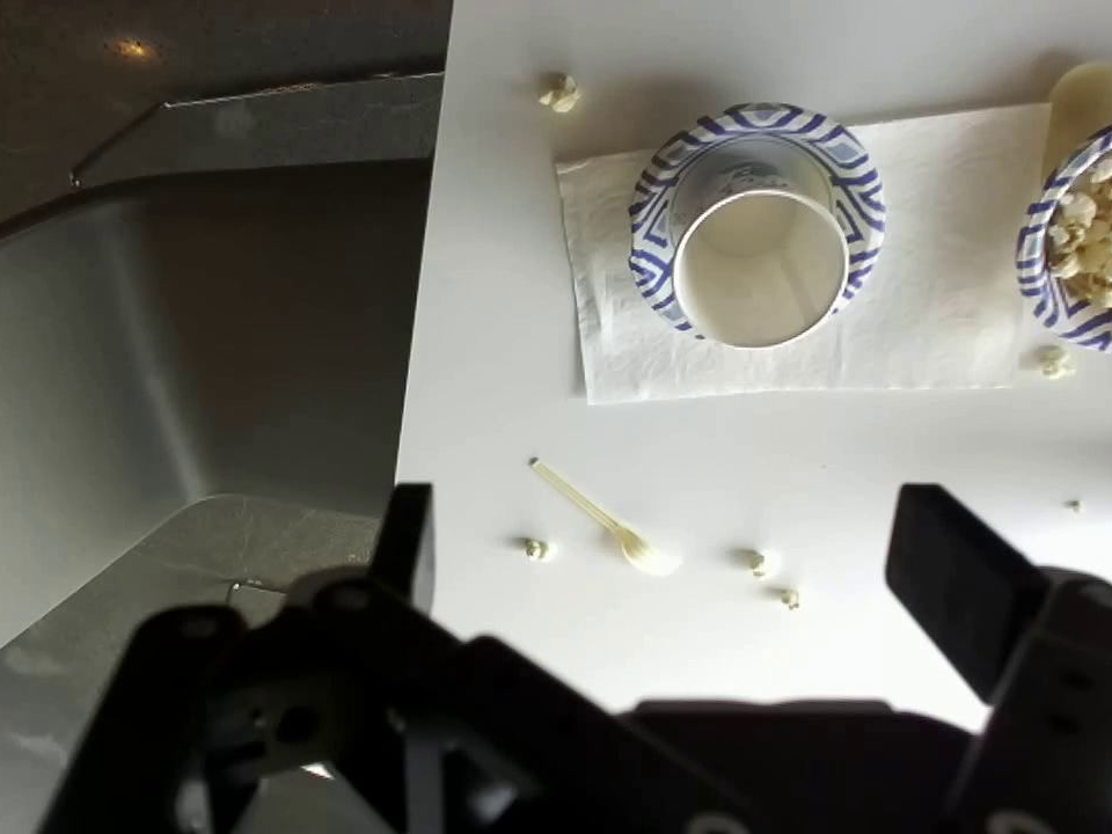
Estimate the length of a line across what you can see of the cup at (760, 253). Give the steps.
Physical size ≈ 11.9 cm
Opposite edges: (755, 137), (764, 346)
Apparent size = sqrt((764 - 755)^2 + (346 - 137)^2) = 209 px
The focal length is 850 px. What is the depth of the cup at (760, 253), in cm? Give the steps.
Depth = focal length * physical size / apparent size = 850 * 11.9 / 209 = 48.4 cm
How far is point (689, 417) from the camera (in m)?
0.625
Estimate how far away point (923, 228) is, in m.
0.520
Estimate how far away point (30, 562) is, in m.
0.884
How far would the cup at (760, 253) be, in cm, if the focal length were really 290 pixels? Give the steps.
Depth = focal length * physical size / apparent size = 290 * 11.9 / 209 = 16.5 cm
